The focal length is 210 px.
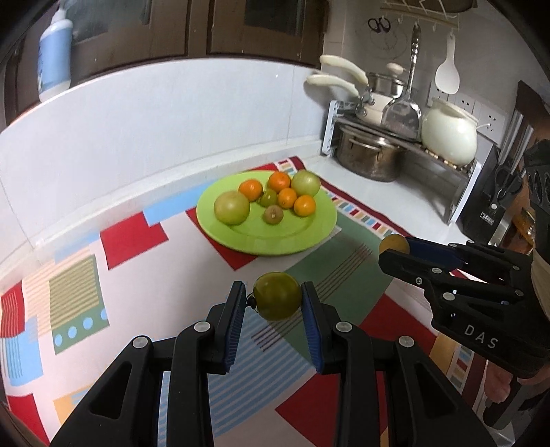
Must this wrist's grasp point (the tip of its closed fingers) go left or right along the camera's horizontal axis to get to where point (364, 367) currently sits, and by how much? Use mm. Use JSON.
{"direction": "right", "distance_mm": 30}

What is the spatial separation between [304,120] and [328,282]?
1.358 ft

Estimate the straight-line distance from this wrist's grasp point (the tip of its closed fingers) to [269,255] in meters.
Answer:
0.14

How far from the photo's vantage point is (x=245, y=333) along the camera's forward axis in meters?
0.19

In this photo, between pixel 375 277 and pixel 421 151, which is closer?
pixel 375 277

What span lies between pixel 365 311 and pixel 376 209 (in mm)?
233

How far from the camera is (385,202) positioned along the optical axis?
0.41 meters

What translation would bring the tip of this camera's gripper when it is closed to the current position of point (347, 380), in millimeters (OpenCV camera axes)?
(23, 10, -81)

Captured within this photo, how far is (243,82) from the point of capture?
31.4 cm

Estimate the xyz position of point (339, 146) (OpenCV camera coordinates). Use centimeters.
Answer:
(17.9, -23.3, 51.7)

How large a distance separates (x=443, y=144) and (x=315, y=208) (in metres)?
0.33

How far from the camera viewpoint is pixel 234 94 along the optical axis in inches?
12.64

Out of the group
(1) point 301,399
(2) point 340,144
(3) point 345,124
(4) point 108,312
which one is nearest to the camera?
(1) point 301,399

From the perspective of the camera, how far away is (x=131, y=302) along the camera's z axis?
0.20 m

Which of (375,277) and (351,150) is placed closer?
(375,277)

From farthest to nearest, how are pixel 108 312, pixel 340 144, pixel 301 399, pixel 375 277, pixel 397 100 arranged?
pixel 340 144
pixel 397 100
pixel 375 277
pixel 108 312
pixel 301 399

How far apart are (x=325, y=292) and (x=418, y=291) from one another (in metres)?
0.14

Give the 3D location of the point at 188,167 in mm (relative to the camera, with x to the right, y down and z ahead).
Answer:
(-151, -119, 346)

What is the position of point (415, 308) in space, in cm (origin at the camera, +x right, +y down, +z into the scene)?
(18.5, 9.7, 21.7)

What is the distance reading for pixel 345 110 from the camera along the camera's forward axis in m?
0.49

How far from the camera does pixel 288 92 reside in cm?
39.2

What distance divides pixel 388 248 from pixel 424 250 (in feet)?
0.11

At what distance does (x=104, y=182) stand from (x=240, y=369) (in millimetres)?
323

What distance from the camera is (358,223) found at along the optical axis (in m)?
0.34

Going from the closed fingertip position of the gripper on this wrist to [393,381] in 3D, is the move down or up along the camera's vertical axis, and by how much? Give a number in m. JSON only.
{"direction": "down", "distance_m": 0.018}

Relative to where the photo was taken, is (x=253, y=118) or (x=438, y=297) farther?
(x=253, y=118)

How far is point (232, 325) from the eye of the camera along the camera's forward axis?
81 mm
